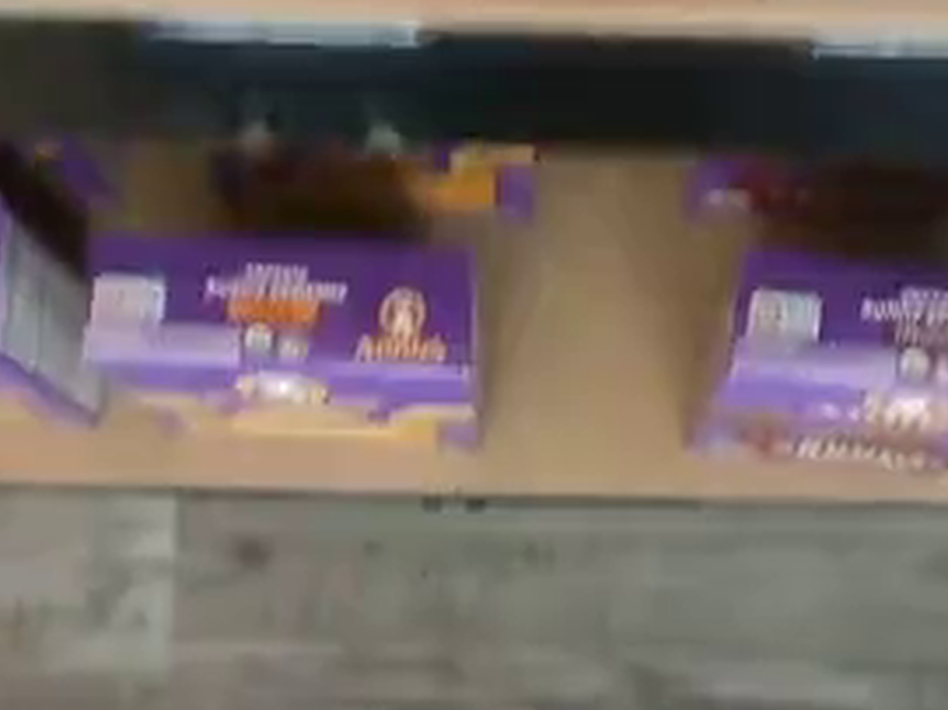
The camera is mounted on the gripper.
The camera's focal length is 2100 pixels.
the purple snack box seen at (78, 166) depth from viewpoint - 85 cm.
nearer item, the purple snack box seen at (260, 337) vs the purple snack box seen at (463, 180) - The purple snack box seen at (260, 337).
